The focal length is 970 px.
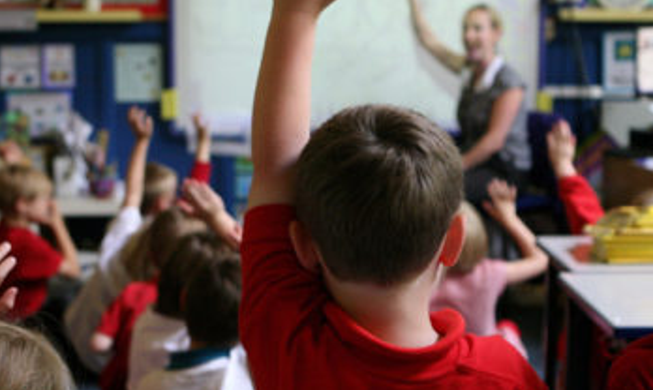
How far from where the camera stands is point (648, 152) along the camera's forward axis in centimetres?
366

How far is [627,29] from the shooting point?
16.6 ft

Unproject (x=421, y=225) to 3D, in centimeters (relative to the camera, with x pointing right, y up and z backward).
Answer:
(10, -3, -99)

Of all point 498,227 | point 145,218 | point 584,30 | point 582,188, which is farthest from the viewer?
point 584,30

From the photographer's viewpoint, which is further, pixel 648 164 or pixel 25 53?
pixel 25 53

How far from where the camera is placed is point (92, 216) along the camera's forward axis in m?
4.27

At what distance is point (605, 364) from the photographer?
7.29 feet

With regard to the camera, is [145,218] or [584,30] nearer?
[145,218]

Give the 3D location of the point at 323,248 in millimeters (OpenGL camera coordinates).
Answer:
(-3, -55, -1011)

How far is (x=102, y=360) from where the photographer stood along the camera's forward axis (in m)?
3.15

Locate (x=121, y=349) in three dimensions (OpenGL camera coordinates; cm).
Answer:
(-58, -43, -276)

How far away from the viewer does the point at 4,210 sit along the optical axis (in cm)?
307

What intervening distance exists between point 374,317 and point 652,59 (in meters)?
3.45

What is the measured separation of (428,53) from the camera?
17.0ft

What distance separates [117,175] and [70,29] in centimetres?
81

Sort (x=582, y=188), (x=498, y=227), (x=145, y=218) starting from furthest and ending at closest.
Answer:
1. (x=498, y=227)
2. (x=145, y=218)
3. (x=582, y=188)

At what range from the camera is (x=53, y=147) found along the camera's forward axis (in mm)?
5058

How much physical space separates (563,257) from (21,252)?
1.50m

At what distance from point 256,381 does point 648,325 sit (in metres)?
0.92

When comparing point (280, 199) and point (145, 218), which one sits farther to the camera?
point (145, 218)

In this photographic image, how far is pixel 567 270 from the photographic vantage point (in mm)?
2315

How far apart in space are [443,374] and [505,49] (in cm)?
429

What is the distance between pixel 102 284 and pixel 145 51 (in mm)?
2452
